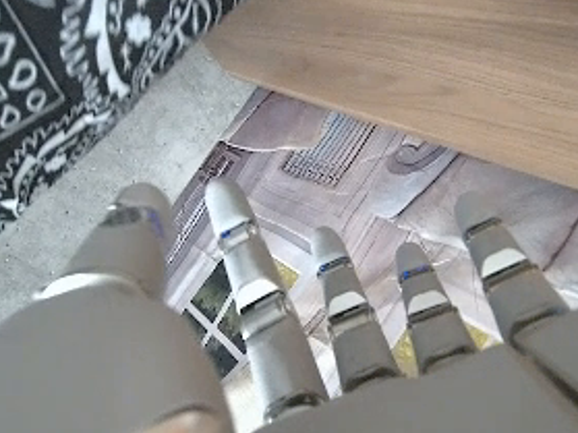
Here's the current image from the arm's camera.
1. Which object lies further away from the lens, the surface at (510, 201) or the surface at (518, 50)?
the surface at (510, 201)
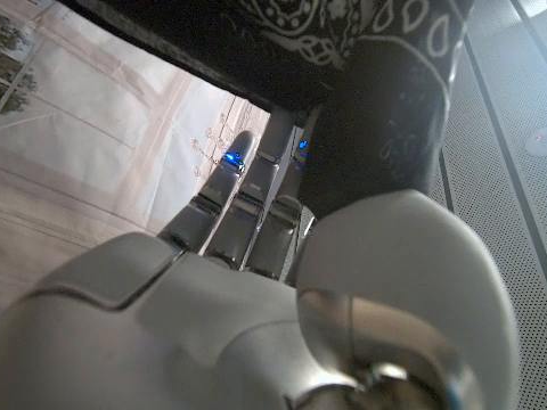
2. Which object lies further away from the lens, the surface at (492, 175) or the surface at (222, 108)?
the surface at (492, 175)
